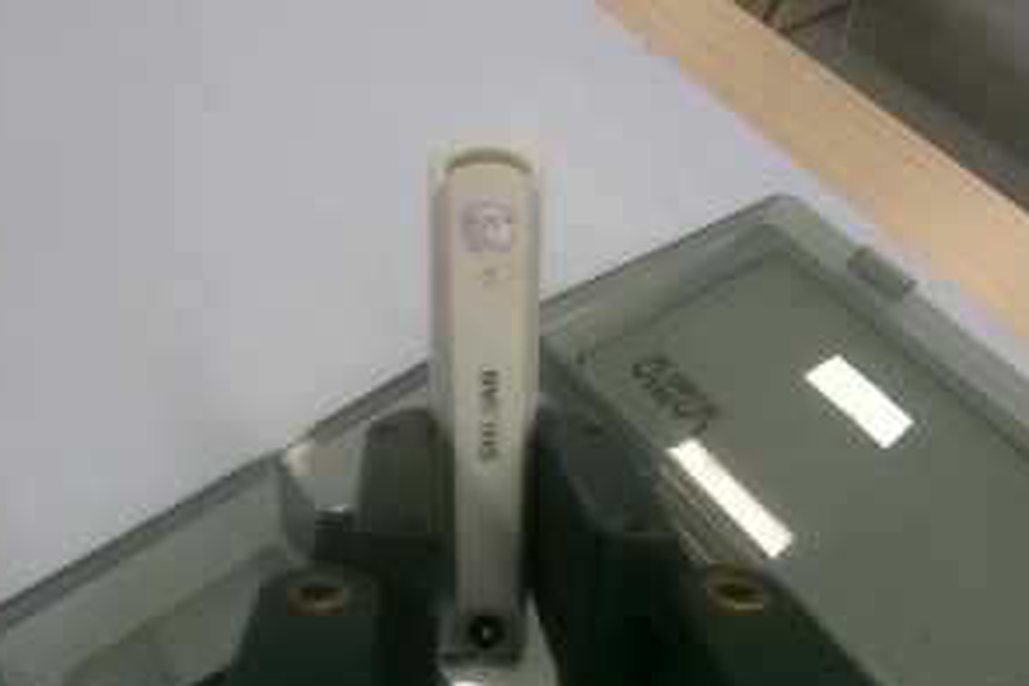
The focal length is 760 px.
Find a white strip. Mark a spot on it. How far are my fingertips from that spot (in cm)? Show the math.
Where the fingertips would meet: at (471, 464), depth ≈ 11.2 cm
White strip: at (848, 390), depth ≈ 22.7 cm
Ahead = object depth - fingertip depth = 22.7 - 11.2 = 11.5 cm
Right of the fingertips ≈ 12.2 cm
Down from the fingertips ≈ -1.5 cm
Straight-line distance = √(ahead² + right² + down²) = √(11.5² + 12.2² + (-1.5)²) = 16.8 cm
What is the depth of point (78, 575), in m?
0.14
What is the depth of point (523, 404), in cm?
8.4
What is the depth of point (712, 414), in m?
0.21
